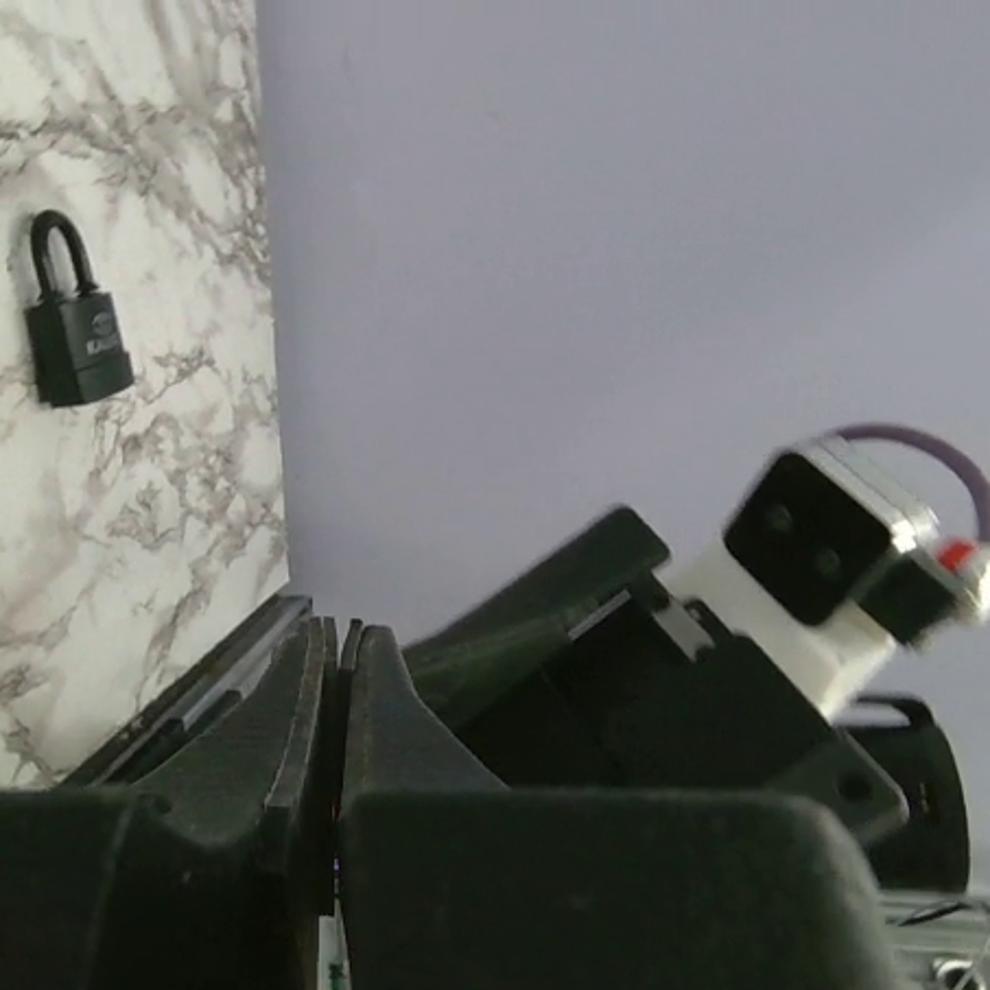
| the small black padlock seen at column 75, row 333 end-to-end length (cm) | 9.0 |
| the small black padlock seen at column 75, row 333 distance from viewpoint (cm) | 39.9 |
| the small black padlock seen at column 75, row 333 width (real) (cm) | 4.2 |
